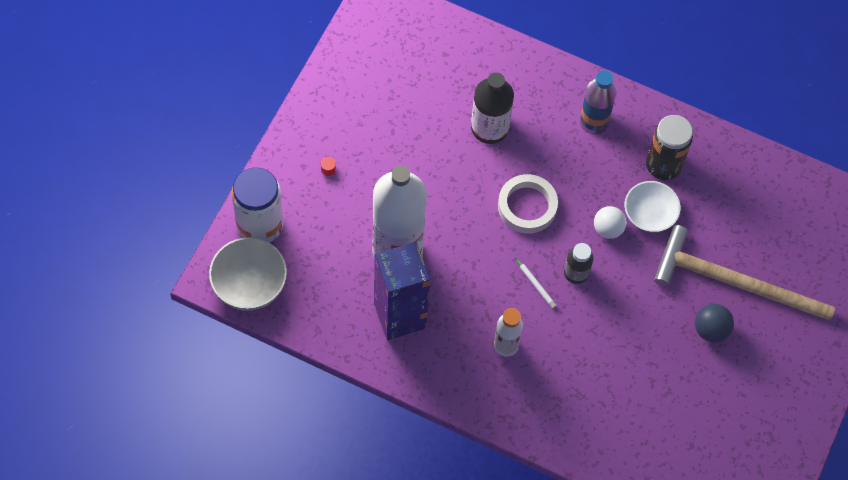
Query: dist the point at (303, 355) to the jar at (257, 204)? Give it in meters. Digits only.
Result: 0.27
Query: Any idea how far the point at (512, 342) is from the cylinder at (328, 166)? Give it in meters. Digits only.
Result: 0.47
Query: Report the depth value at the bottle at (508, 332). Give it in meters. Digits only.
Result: 3.03
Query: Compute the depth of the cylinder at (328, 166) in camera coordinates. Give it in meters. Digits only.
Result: 3.23
